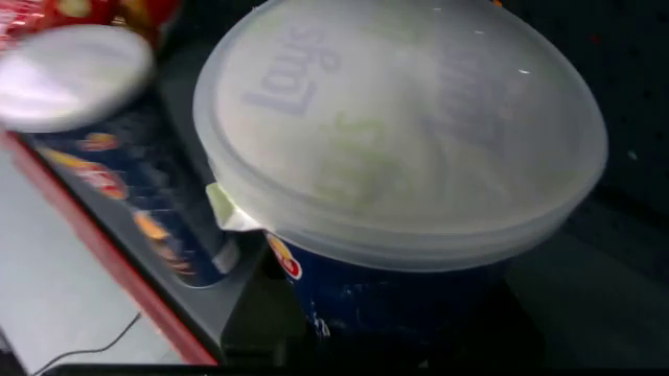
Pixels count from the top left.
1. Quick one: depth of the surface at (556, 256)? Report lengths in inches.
approximately 13.0 in
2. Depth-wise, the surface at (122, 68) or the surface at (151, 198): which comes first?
the surface at (122, 68)
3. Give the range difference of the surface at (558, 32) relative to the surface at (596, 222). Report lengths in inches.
approximately -2.6 in
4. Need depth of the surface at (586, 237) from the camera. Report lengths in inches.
approximately 13.1 in
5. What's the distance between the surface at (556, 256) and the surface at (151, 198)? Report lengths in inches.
approximately 14.0 in
